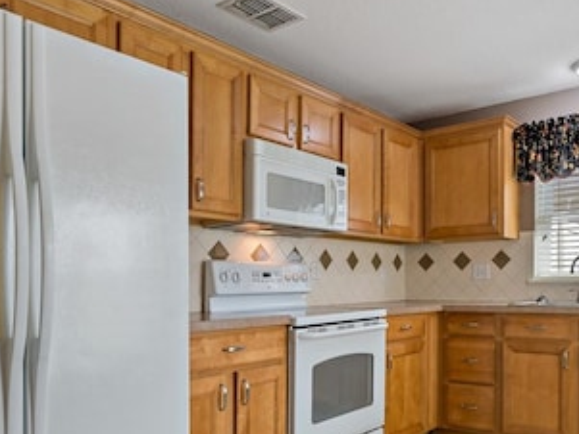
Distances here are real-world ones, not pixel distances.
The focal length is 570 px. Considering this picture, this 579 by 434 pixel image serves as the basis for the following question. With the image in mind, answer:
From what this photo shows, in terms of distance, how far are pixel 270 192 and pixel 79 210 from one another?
140 centimetres

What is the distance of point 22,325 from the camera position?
150 cm

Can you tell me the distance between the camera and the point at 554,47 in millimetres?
3153

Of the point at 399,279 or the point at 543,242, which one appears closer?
the point at 543,242

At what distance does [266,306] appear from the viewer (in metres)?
3.04

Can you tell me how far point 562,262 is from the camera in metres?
3.78

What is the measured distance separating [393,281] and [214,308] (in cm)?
210

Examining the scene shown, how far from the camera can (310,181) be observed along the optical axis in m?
3.23

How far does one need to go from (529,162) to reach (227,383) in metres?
2.67

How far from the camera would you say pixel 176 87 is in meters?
1.98

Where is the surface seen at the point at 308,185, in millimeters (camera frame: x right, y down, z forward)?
(118, -164, 3218)

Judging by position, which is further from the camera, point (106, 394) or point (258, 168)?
point (258, 168)

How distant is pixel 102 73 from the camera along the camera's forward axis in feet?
5.82

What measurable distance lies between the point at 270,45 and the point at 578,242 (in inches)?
93.8

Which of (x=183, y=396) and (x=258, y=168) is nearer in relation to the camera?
(x=183, y=396)

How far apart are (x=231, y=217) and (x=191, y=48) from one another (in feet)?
2.60

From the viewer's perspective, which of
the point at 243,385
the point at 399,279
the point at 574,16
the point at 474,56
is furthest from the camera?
the point at 399,279

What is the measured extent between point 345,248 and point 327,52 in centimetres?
137

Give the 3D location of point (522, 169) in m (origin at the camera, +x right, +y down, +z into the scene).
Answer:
(1.62, -0.32, 3.89)

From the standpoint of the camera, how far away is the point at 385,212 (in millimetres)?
3893

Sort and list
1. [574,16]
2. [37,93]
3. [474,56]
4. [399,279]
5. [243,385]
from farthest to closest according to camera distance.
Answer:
[399,279] > [474,56] > [574,16] > [243,385] > [37,93]

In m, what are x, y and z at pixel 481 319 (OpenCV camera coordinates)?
(1.25, 0.67, 3.53)

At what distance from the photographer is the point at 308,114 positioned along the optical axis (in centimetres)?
336
